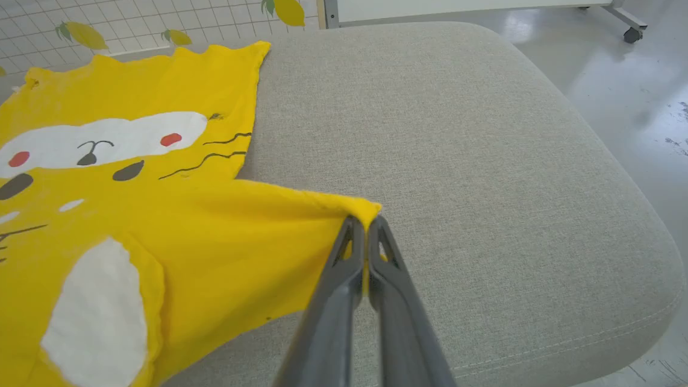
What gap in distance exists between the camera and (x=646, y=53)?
1040 millimetres

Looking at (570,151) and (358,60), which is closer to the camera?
(570,151)

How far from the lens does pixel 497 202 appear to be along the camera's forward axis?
26.5 centimetres

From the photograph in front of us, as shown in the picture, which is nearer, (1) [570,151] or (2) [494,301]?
(2) [494,301]

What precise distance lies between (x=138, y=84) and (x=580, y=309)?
20.42 inches

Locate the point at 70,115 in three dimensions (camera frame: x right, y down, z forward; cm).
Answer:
(-31.6, -9.0, 34.3)

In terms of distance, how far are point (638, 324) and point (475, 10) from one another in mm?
1243

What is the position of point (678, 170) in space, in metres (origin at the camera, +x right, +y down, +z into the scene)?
(0.896, -0.063, 0.728)

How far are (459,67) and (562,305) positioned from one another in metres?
0.307

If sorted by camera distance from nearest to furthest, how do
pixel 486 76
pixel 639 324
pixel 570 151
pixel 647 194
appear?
pixel 639 324, pixel 570 151, pixel 486 76, pixel 647 194

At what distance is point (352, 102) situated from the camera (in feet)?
1.122

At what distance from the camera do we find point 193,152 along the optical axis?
0.962ft

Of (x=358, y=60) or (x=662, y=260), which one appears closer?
(x=662, y=260)

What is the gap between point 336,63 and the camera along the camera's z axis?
394 millimetres

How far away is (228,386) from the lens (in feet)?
0.643

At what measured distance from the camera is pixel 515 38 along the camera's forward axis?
1.142m

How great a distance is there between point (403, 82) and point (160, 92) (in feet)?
0.966

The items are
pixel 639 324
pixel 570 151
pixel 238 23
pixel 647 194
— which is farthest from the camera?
pixel 238 23

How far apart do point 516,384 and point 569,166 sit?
21.4 centimetres

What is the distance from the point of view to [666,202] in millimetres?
680

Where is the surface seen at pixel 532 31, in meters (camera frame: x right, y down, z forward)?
(0.772, -0.661, 1.171)

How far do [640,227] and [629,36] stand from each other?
1.330 meters

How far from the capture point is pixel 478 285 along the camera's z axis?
228 millimetres
